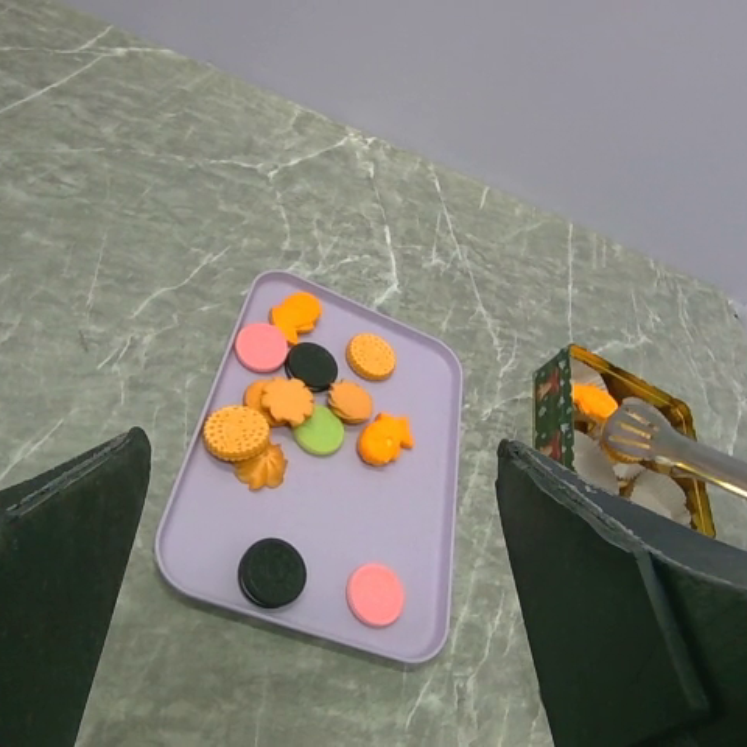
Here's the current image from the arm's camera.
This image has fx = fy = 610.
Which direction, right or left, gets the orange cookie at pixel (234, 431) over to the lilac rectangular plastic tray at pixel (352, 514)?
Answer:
Right
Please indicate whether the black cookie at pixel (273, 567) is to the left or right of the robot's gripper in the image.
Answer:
Left
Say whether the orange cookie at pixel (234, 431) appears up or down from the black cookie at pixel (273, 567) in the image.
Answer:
Up
